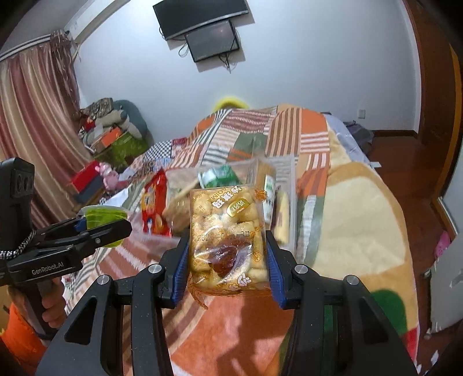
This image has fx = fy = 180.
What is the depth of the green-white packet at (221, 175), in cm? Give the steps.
Real span ≈ 5.4 cm
Edges: (197, 178), (236, 174)
Span in the image = √((236 - 197)² + (178 - 174)²) = 39 px
Distance from the camera = focal length × real span / span in the image = 180 × 5.4 / 39 = 24.9 cm
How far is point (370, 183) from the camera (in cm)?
22.9
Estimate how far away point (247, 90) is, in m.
1.362
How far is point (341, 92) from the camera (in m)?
1.168
